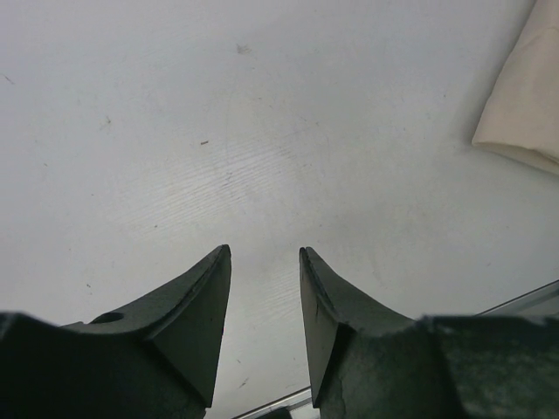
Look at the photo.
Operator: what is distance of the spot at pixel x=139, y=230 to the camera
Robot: 17.0 in
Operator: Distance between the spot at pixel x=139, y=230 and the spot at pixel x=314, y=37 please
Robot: 13.1 in
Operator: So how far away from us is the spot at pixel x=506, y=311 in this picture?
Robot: 18.1 in
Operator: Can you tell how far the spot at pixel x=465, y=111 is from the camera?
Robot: 17.8 in
